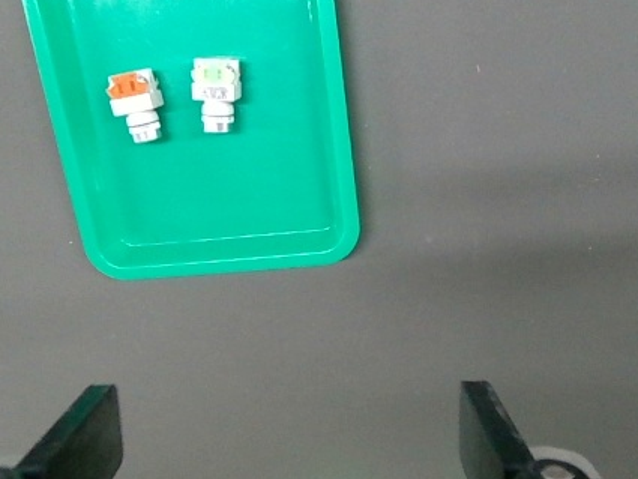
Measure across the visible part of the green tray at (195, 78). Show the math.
Physical span ≈ 26.5 cm
Endpoints: (45, 97), (340, 60)
Span in the image = √((340 - 45)² + (97 - 60)²) = 297 px
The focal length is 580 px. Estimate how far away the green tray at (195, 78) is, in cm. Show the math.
Distance from the camera = focal length · physical span / span in the image = 580 · 26.5 / 297 = 51.8 cm
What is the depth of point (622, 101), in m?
0.50
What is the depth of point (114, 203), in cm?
56.6
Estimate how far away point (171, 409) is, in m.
0.64
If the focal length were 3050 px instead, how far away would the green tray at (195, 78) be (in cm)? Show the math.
Distance from the camera = focal length · physical span / span in the image = 3050 · 26.5 / 297 = 272.1 cm
